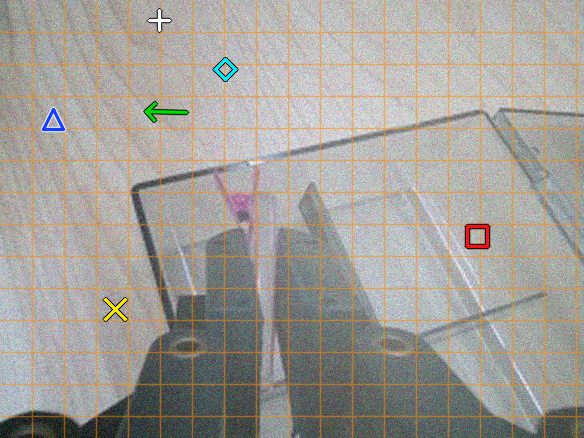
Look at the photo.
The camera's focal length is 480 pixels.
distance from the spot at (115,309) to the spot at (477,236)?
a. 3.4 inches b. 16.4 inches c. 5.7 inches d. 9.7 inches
c
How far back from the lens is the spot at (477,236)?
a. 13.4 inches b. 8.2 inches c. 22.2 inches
b
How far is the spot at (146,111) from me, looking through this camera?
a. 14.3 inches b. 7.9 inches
b
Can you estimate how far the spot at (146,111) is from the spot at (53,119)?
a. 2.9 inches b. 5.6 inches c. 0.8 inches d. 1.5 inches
d
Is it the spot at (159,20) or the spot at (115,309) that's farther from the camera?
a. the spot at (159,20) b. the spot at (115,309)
a
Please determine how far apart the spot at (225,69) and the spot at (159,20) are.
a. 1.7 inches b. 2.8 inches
a
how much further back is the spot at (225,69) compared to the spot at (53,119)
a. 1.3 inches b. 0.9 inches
a
